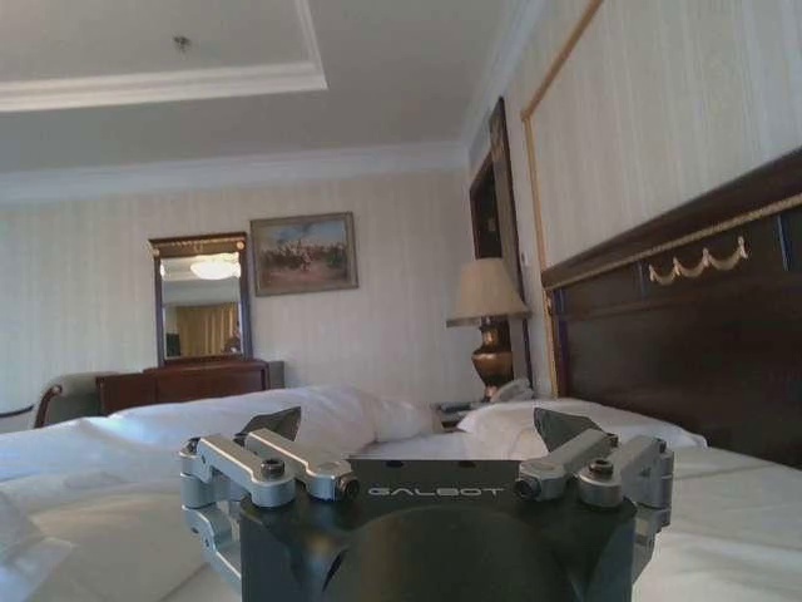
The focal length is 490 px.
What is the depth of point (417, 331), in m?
3.66
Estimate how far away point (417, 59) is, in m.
2.64
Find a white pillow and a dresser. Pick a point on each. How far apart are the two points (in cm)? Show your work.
White pillow: pixel (503, 425), depth ≈ 144.0 cm
Dresser: pixel (216, 379), depth ≈ 317.5 cm
Gap in the image plane ≈ 147.9 cm
Depth gap = 317.5 - 144.0 = 173.5 cm
Straight-line distance = √(gap in the image plane² + depth gap²) = √(147.9² + 173.5²) = 228.0 cm
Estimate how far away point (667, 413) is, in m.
1.23
